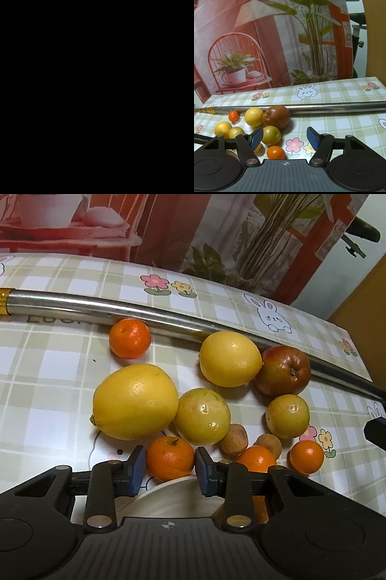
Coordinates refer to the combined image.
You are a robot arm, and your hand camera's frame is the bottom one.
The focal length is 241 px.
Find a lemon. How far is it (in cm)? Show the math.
Location: (229, 359)
Edge pixels: (201, 346), (257, 374)
Apparent size = sqrt((257 - 201)^2 + (374 - 346)^2) = 63 px
Real size: about 6.2 cm
Distance = focal length * real size / apparent size = 241 * 6.2 / 63 = 23.7 cm
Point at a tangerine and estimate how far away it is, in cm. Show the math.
Location: (170, 459)
Edge pixels: (169, 480), (171, 436)
Apparent size = sqrt((171 - 169)^2 + (480 - 436)^2) = 44 px
Real size: about 3.1 cm
Distance = focal length * real size / apparent size = 241 * 3.1 / 44 = 17.0 cm
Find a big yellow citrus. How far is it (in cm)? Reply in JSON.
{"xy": [136, 401], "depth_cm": 15.8}
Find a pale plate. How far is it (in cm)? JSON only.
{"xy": [174, 498], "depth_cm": 15.8}
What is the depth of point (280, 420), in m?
0.216
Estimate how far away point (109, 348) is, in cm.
23.1
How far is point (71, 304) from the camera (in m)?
0.213
